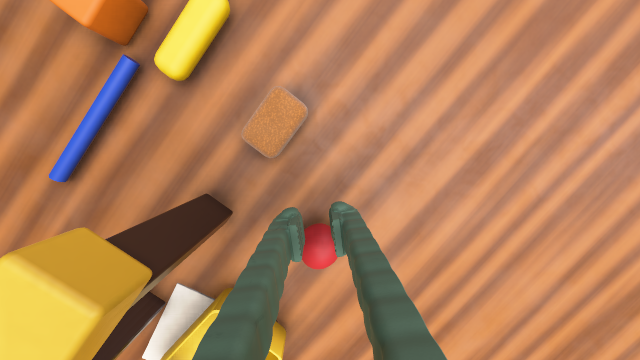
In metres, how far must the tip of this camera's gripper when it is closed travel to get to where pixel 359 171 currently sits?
0.092

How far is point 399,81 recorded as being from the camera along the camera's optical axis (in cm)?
26.8

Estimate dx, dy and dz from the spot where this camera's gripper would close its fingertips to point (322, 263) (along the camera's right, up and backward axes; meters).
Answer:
(0.006, -0.042, -0.020)

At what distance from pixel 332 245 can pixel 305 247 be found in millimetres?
29

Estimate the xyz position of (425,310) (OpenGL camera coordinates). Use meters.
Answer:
(0.139, -0.171, -0.313)

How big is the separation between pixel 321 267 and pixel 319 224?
0.152ft

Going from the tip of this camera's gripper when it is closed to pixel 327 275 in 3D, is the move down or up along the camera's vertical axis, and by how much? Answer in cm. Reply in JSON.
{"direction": "down", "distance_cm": 7.7}

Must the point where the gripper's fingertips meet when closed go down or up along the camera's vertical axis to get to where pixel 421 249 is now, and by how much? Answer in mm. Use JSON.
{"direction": "down", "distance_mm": 43}

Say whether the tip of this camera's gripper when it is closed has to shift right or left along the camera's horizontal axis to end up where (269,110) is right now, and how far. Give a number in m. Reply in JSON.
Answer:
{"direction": "left", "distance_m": 0.048}

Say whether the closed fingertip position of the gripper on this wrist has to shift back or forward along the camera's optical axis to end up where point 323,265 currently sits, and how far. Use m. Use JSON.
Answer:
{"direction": "forward", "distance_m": 0.022}

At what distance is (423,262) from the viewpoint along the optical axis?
0.993 ft

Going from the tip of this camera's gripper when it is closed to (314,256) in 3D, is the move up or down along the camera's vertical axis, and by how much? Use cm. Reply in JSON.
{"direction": "down", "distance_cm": 3.5}

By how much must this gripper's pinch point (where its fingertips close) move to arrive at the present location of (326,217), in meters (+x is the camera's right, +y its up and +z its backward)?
(0.011, -0.001, -0.062)

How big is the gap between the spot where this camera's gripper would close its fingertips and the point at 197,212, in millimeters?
119

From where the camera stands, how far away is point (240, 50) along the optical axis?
0.261 meters

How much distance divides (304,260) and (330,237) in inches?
1.52

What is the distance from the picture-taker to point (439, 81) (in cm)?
26.9

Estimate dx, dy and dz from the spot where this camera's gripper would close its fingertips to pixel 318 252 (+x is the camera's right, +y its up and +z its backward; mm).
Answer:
(1, -30, -18)

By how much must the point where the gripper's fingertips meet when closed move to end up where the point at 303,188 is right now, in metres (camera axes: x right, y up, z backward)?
(-0.017, 0.035, -0.056)

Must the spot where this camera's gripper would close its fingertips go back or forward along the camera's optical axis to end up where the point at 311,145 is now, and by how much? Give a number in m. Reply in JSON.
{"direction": "forward", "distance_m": 0.048}
